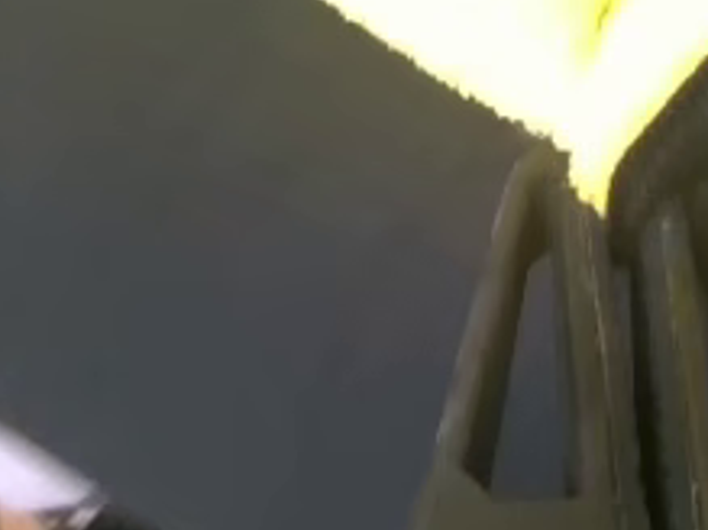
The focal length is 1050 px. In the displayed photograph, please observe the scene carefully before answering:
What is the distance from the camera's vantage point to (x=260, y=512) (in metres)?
0.22

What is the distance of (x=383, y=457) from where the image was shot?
0.667 ft

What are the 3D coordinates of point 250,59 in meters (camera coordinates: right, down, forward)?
(-0.017, -0.035, 0.183)

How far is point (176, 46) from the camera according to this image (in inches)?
7.33

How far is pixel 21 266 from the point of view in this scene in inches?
8.33

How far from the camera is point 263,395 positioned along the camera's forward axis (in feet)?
0.68

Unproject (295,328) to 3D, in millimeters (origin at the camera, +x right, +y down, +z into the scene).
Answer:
(-10, 11, 199)

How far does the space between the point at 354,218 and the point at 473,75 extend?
33 mm

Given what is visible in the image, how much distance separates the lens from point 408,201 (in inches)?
7.22

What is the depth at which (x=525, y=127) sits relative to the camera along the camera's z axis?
0.570 ft

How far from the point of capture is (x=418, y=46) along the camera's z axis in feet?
0.57

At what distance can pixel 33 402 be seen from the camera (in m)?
0.22

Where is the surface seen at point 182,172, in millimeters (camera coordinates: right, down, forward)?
(-29, -17, 194)
